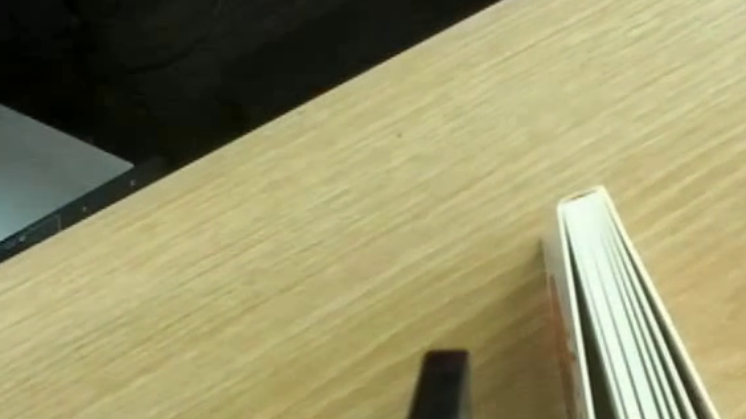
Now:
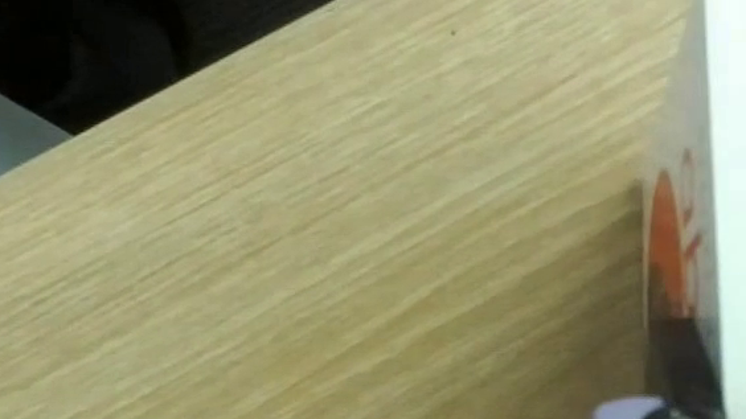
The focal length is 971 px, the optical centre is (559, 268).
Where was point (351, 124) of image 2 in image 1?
[321, 208]
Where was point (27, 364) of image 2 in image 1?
[74, 396]
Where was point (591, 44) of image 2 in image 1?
[505, 147]
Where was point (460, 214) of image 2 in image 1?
[408, 278]
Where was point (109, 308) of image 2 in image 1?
[137, 352]
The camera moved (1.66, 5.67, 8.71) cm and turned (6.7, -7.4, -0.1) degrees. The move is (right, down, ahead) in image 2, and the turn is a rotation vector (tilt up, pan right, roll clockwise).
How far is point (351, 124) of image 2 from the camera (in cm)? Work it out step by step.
In image 1: (321, 208)
Lens distortion: small
Without the rotation = (321, 208) rotated by (-6.7, 7.4, 0.1) degrees = (451, 322)
Disparity in y = 322 - 124 = 198 px
Pixels from centre = 322 - 268 = 54 px
Depth = (focal length * move down - pixels from centre * move ahead) / disparity = (971 * 5.67 - 54 * 8.71) / 198 = (5505.57 - 470.34) / 198 = 5035.23 / 198 = 25.4 cm
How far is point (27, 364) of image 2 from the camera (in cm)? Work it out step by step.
In image 1: (74, 396)
Lens distortion: small
Without the rotation = (74, 396) rotated by (-6.7, 7.4, 0.1) degrees = (213, 503)
Disparity in x = 213 - 27 = 186 px
Pixels from centre = 213 - 559 = -346 px
Depth = (focal length * move right - pixels from centre * move ahead) / disparity = (971 * 1.66 - (-346) * 8.71) / 186 = (1611.86 - (-3013.66)) / 186 = 4625.52 / 186 = 24.9 cm
